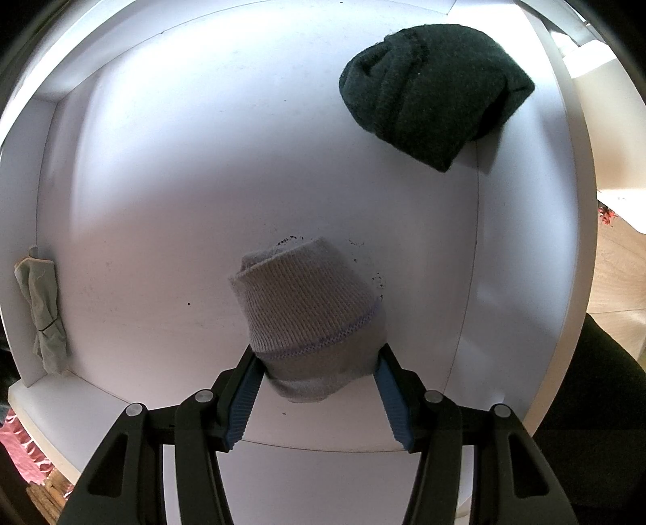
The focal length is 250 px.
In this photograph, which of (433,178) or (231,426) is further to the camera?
(433,178)

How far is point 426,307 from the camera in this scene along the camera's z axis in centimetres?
14.6

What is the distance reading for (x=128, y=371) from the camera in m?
0.180

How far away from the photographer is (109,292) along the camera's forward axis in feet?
0.552

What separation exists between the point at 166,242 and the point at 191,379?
110 millimetres

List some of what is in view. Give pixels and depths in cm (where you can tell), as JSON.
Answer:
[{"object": "dark green sock", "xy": [432, 89]}, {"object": "rolled grey sock", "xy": [307, 311], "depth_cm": 9.6}, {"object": "white tray", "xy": [162, 162], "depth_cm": 14.2}]

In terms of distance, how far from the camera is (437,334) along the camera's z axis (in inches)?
5.83

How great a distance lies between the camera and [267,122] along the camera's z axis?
5.25 inches

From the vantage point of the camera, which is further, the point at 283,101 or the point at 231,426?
the point at 283,101

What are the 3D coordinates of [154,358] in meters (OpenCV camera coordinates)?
(-0.139, 0.067, 0.172)

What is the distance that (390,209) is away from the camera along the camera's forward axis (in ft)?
0.450

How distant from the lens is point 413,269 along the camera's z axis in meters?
0.142

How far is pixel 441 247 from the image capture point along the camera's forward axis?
0.453ft

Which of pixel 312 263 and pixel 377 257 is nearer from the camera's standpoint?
pixel 312 263

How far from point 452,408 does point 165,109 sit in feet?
0.823

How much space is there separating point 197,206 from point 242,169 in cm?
4.0

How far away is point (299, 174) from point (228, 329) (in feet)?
0.365

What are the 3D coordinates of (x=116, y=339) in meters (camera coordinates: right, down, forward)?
(-0.193, 0.057, 0.176)
